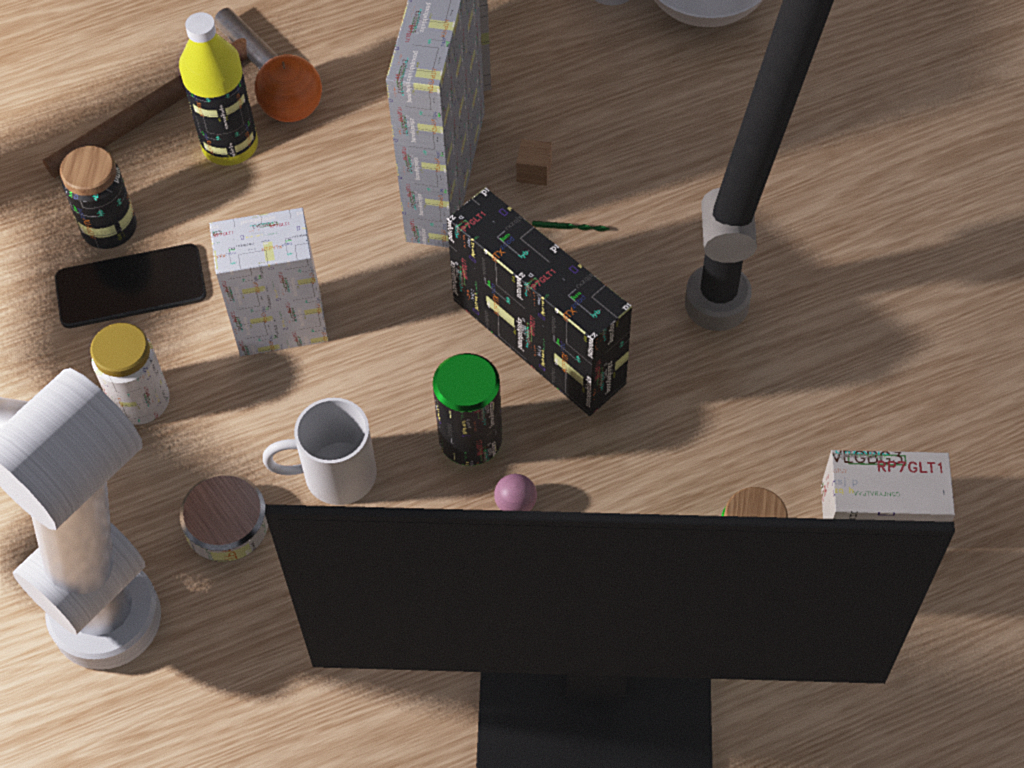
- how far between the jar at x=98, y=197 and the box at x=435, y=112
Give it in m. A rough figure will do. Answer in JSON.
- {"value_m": 0.4}
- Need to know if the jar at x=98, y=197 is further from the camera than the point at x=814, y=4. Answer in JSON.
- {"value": true}
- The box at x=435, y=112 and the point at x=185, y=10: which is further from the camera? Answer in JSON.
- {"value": "point at x=185, y=10"}
